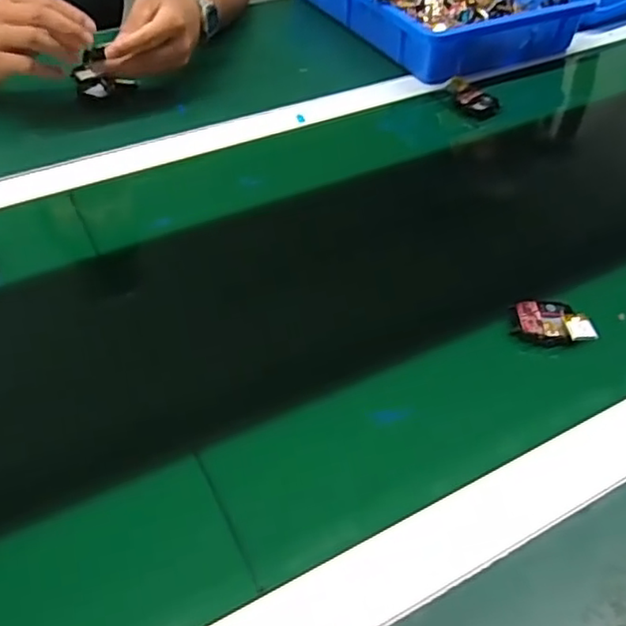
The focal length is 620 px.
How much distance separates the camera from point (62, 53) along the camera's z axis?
1.882 feet

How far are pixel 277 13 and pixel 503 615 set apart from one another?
0.79 metres

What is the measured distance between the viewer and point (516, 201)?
143.2 centimetres

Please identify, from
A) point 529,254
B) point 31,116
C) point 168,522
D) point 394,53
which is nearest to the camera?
point 168,522

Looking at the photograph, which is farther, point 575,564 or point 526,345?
point 526,345

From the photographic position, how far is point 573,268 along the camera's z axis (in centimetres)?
143.1

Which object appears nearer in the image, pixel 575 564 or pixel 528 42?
pixel 575 564

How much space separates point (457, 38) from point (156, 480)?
0.56 meters

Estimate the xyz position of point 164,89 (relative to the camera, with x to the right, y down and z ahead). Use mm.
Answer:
(-166, -250, 689)

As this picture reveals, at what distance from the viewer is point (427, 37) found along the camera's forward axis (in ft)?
2.20

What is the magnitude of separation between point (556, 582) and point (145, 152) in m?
0.49

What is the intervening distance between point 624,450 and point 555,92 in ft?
1.37

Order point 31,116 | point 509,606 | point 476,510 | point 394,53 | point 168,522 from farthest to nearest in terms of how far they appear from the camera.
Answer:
point 394,53 > point 31,116 > point 476,510 > point 168,522 > point 509,606

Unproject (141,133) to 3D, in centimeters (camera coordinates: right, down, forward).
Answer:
(-18.1, -18.9, 64.7)

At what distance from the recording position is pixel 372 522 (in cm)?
35.4

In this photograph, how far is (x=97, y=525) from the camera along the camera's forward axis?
37.0 centimetres

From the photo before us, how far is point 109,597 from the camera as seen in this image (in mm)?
356

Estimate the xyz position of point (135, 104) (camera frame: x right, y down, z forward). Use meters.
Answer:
(-0.194, -0.228, 0.670)

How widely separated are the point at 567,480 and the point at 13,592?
0.35 meters

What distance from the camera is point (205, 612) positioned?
1.062 feet

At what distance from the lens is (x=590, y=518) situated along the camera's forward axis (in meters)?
0.36
